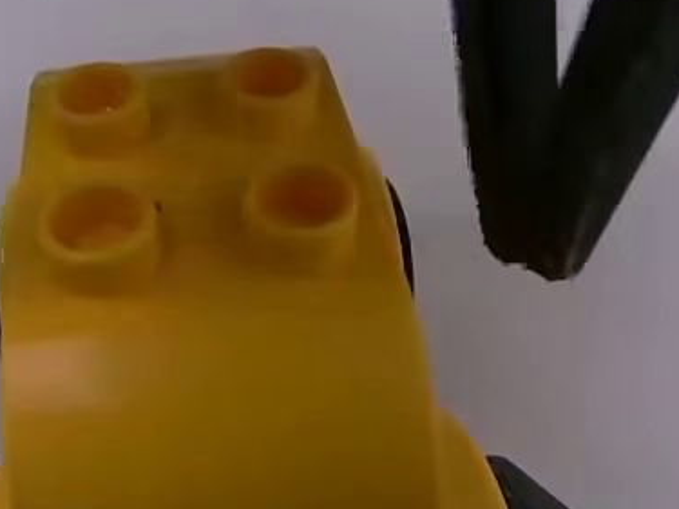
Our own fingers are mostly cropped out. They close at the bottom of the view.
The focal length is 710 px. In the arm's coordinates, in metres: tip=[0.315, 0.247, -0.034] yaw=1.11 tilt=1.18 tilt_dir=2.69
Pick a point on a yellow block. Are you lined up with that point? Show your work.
Yellow block: at (218, 433)
Going straight down, the gripper lands at: (244, 502)
Gap right in the image ≈ 0.000 m
Gap up in the image ≈ -0.013 m (as if seen from straight overhead; perspective puts the point's pixel above the landing spot)
Image right, in the arm's axes = (cos(yaw), sin(yaw)) = (cos(1.11), sin(1.11)) = (0.445, 0.896)
Image up, in the arm's axes = (-sin(yaw), cos(yaw)) = (-0.896, 0.445)
Move = gap right × image right + gap up × image up = 0.000 × (0.445, 0.896) + (-0.013) × (-0.896, 0.445) = (0.012, -0.006) m
Target = tip + move = (0.315, 0.247) + (0.012, -0.006) = (0.327, 0.241) m
Distance to move = √(0.012² + (-0.006)²) = 0.013 m
Lined up (within 0.02 m)? 0.013 < 0.02, so yes
